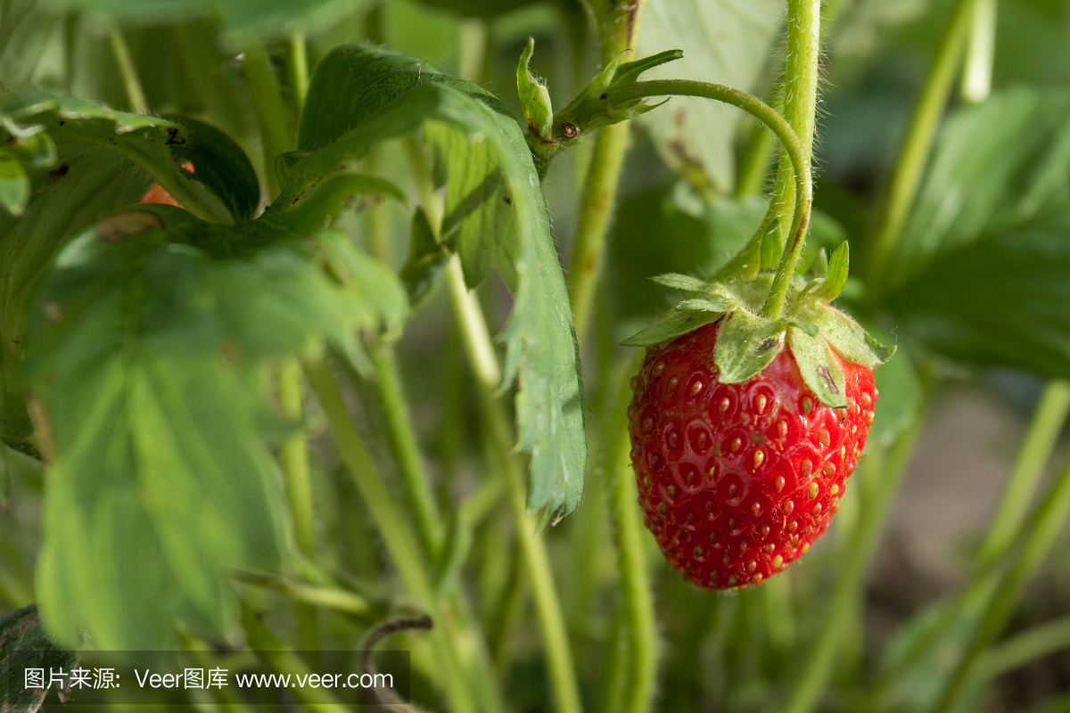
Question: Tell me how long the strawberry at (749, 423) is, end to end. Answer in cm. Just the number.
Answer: 4.2

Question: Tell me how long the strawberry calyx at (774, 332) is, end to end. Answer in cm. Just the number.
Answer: 3.0

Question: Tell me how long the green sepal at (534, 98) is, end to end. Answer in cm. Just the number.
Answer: 1.1

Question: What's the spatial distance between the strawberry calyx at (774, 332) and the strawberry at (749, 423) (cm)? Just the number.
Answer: 1.1

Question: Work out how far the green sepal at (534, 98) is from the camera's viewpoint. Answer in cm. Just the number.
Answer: 13.9

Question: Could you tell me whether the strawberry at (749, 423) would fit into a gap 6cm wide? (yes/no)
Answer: Yes.

